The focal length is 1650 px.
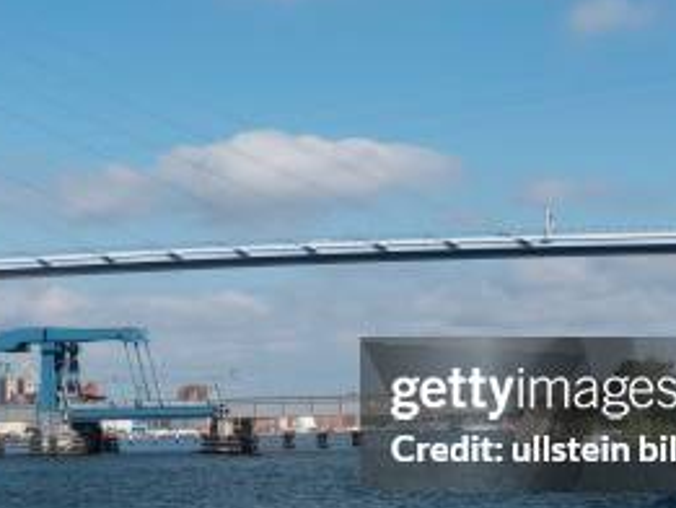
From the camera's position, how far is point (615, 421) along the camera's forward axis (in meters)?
60.0

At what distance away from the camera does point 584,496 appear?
2640 inches

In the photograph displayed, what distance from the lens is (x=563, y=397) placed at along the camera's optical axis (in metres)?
45.3

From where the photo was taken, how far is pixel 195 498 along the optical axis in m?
62.7

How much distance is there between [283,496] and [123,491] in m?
9.92

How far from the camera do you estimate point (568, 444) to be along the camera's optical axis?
68026 mm

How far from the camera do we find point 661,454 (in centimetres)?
6497

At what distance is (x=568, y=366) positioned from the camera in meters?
51.1

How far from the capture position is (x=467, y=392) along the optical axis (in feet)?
133

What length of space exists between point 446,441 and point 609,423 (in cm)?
1664

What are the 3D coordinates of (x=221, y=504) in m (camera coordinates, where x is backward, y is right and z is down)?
(-58.55, -4.15, 8.90)

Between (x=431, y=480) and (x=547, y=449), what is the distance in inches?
360

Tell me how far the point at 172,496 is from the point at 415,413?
31259 mm

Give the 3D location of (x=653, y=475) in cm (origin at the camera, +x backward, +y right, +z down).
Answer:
(-6791, 1275, 897)

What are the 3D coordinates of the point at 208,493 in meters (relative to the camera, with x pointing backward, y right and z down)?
(-67.03, -5.28, 9.77)

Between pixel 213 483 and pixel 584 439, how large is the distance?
63.6 ft

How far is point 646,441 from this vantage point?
64.1 meters

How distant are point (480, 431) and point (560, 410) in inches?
1029
